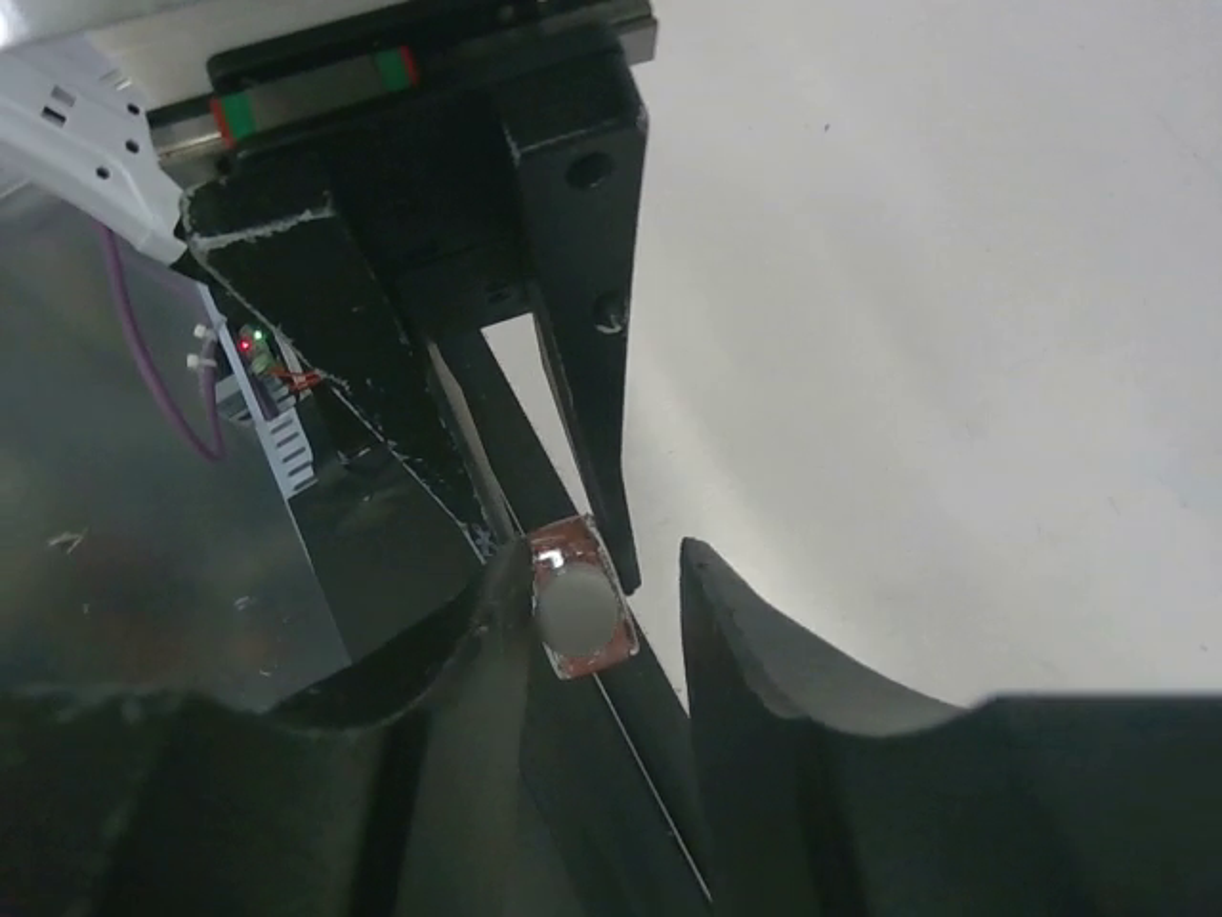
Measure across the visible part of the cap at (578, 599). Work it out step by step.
Physical size ≈ 2.1 cm
Edge pixels: (578, 564), (578, 656)
Size in pixels = 656 - 564 = 92 px
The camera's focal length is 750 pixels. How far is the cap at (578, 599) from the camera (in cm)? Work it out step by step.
Distance = focal length · physical size / size in pixels = 750 · 2.1 / 92 = 17.1 cm
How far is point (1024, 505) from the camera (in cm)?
42.2
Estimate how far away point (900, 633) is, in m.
0.41
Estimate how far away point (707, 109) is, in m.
0.52
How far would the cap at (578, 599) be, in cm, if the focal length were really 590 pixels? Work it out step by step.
Distance = focal length · physical size / size in pixels = 590 · 2.1 / 92 = 13.5 cm
